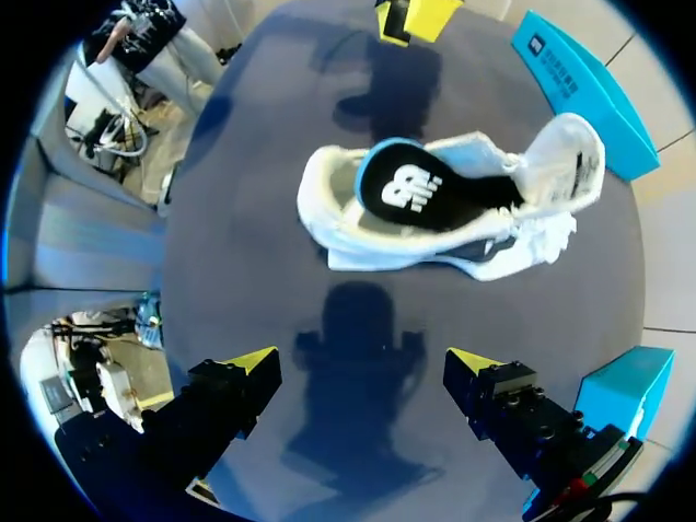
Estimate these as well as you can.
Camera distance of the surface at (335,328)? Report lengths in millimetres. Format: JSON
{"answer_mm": 225}
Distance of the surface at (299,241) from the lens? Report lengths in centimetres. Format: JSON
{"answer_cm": 23.7}
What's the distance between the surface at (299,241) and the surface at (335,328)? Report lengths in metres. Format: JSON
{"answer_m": 0.097}
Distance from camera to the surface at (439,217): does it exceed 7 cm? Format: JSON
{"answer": true}
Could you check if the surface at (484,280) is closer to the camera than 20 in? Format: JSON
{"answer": true}
